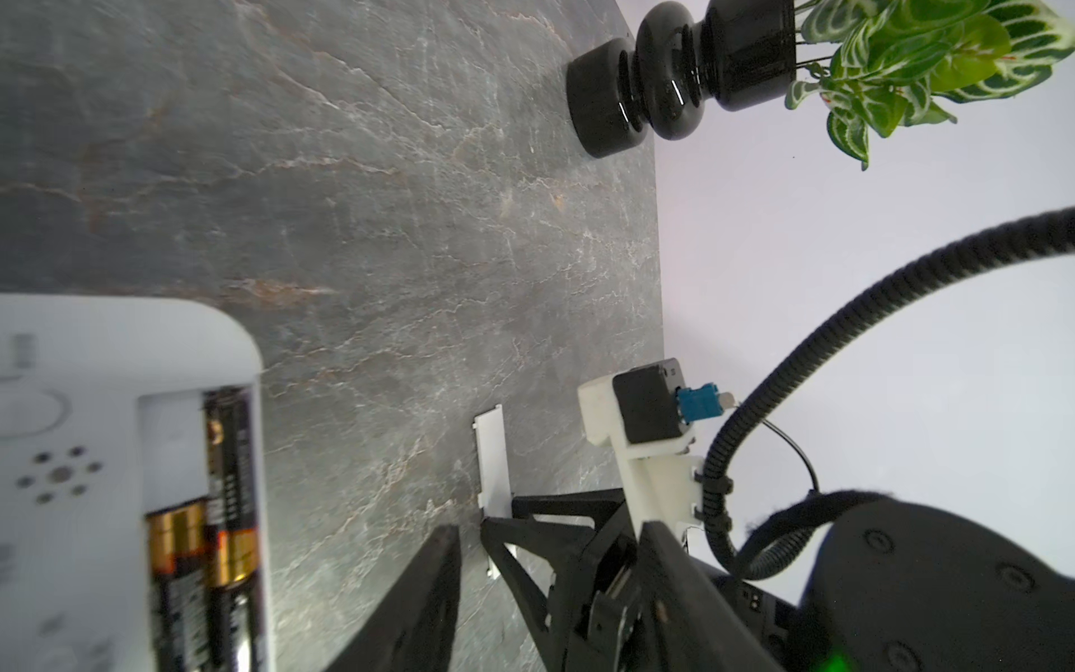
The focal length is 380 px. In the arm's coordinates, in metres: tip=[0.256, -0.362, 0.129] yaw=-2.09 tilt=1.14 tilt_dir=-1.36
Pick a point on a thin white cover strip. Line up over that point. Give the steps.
Thin white cover strip: pixel (491, 455)
Spot straight below the gripper: (311, 493)
Offset right in the image ≈ 0.106 m
Offset up in the image ≈ 0.003 m
Image right, in the arm's axes = (cos(yaw), sin(yaw)) = (cos(-2.09), sin(-2.09)) = (-0.496, -0.868)
Image up, in the arm's axes = (-sin(yaw), cos(yaw)) = (0.868, -0.496)
Move = offset right * image right + offset up * image up = 0.106 * (-0.496, -0.868) + 0.003 * (0.868, -0.496) = (-0.050, -0.093) m
Target = tip + move = (0.256, -0.362) + (-0.050, -0.093) = (0.206, -0.455) m
Length of the move = sqrt((-0.050)^2 + (-0.093)^2) = 0.106 m
Lined up before moving (within 0.02 m)? 0.106 >= 0.02, so no
